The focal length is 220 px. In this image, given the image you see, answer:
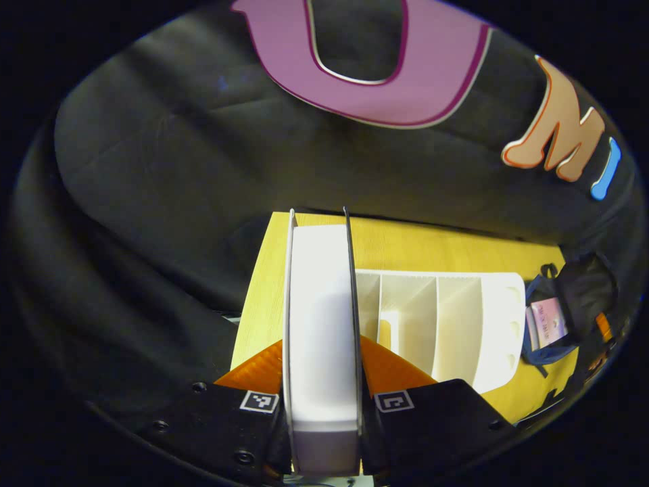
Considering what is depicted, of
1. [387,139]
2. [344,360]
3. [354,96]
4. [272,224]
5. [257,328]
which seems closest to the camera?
[344,360]

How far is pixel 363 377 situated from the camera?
8.7cm

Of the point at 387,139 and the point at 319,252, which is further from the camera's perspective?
the point at 387,139

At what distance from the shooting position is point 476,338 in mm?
255

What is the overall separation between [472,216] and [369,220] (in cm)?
28.0

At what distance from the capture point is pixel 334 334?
0.106 metres

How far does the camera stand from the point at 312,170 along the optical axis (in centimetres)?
40.7

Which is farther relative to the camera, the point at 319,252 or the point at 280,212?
the point at 280,212

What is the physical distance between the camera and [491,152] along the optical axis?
25.6cm

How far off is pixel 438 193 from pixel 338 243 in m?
0.372

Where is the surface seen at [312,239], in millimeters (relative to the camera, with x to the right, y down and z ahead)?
(-8, -3, 141)

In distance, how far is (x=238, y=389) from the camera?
0.065 m

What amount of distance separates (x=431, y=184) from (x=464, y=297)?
25.5cm

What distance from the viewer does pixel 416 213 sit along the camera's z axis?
500 millimetres

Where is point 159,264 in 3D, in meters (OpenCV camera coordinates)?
(-0.413, 0.056, 0.424)

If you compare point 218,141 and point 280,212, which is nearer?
point 218,141

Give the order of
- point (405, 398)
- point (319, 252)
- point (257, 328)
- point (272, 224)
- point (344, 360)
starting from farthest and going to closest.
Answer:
1. point (272, 224)
2. point (257, 328)
3. point (319, 252)
4. point (344, 360)
5. point (405, 398)

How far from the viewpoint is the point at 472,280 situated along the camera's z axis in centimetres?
28.6

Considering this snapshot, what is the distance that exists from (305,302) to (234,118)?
1.164 feet

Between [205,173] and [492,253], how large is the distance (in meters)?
0.792

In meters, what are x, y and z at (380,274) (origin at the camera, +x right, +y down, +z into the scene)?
(0.074, 0.046, 0.276)

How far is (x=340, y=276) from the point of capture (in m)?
0.127
